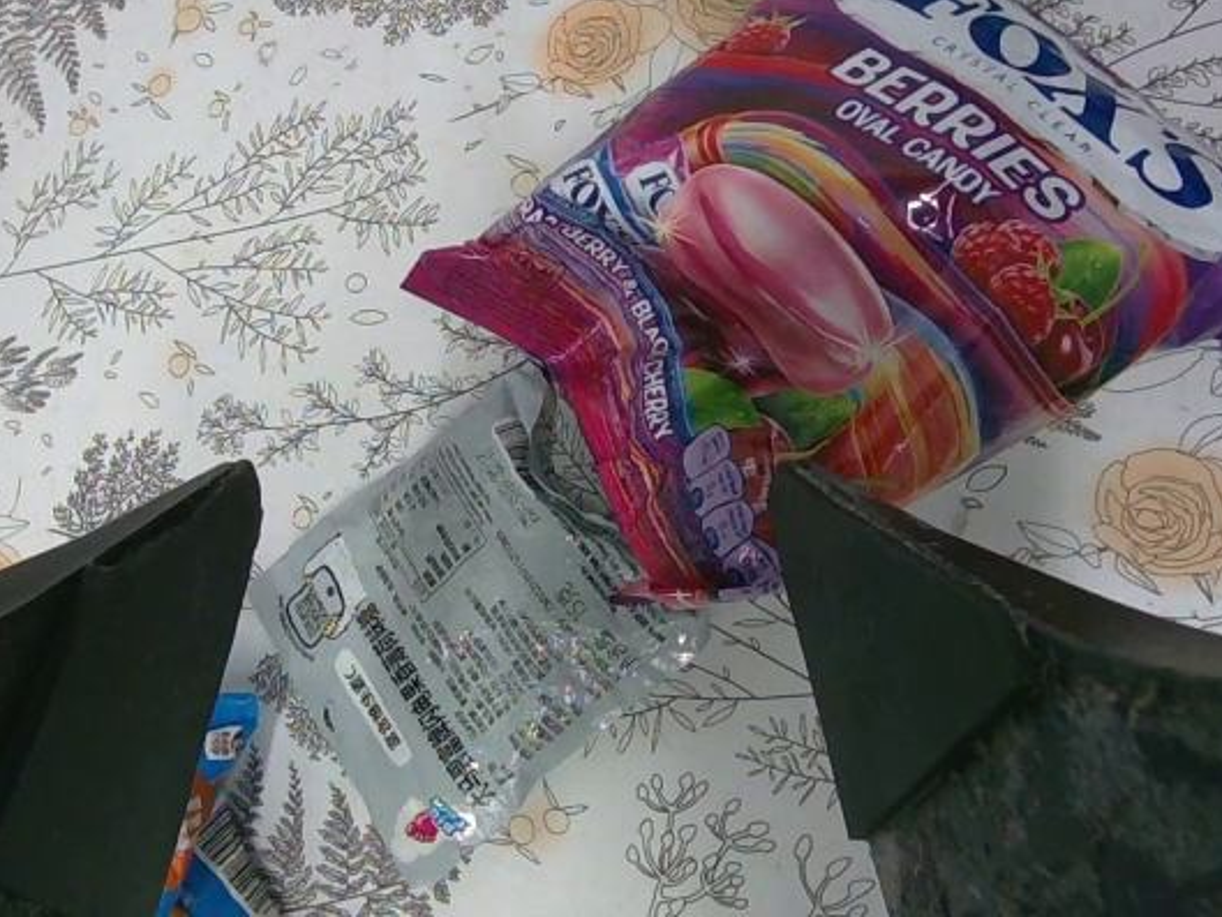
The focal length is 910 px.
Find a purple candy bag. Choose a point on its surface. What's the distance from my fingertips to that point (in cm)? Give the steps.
Where the fingertips would meet: at (514, 486), depth ≈ 14.9 cm
Purple candy bag: at (858, 271), depth ≈ 16.4 cm
Forward = object depth − fingertip depth = 16.4 − 14.9 = 1.5 cm
Right of the fingertips ≈ 6.3 cm
Down from the fingertips ≈ -3.7 cm
Distance = √(forward² + right² + down²) = √(1.5² + 6.3² + (-3.7)²) = 7.5 cm
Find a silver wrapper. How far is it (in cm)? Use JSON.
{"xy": [453, 627], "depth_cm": 21.4}
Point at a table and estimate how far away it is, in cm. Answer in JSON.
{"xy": [51, 155], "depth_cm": 30.6}
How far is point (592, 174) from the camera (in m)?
0.190
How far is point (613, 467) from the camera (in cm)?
19.5
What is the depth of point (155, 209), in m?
0.286
